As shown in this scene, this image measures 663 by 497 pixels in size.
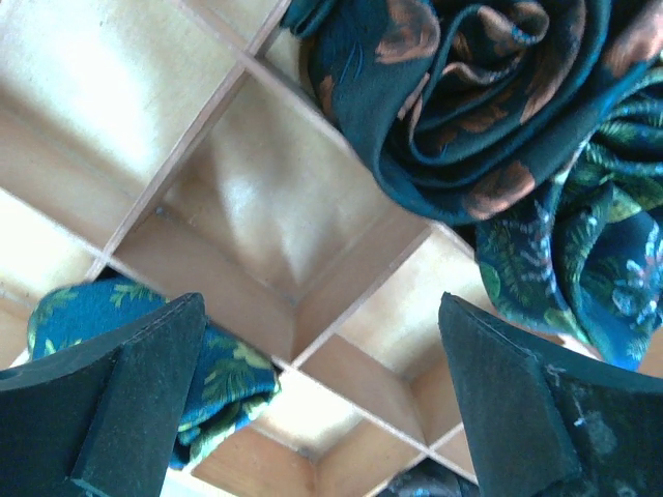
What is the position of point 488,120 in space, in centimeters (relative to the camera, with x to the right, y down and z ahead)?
(4.8, -3.9, 11.9)

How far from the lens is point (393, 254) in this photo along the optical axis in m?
0.154

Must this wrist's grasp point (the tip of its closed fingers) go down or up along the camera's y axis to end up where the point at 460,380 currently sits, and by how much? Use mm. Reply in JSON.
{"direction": "down", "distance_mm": 22}

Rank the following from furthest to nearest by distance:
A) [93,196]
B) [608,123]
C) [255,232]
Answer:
[255,232] → [93,196] → [608,123]

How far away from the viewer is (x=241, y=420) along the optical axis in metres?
0.163

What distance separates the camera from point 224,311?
0.162 m

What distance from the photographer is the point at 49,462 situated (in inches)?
2.67

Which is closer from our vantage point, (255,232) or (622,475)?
(622,475)

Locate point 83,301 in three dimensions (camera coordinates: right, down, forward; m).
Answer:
(-0.083, 0.017, 0.138)

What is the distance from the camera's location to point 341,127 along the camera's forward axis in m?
0.125

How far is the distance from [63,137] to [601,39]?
194 mm

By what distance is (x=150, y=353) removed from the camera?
105 millimetres

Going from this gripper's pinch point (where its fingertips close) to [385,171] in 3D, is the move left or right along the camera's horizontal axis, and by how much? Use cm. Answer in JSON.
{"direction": "right", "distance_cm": 1.9}

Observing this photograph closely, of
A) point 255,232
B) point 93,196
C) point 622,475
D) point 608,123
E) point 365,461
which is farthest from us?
point 365,461

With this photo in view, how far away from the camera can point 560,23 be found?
0.110 metres

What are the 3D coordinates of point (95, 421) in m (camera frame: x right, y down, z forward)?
(-0.046, 0.034, 0.080)

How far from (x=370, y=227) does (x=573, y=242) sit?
85 millimetres

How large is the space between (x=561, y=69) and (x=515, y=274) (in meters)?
0.063

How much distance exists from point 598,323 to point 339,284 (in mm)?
96

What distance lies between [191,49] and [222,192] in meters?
0.058

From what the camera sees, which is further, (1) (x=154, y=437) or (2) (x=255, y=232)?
(2) (x=255, y=232)

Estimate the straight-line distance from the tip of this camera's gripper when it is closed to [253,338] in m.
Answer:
0.033

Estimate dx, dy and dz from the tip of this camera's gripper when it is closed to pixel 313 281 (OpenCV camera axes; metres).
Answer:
(-0.004, -0.004, 0.051)

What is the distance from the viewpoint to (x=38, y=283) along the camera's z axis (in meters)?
0.198

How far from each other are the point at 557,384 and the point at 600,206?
0.082 metres

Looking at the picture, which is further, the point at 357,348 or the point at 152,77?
the point at 357,348

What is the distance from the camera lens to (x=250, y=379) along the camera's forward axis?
0.479ft
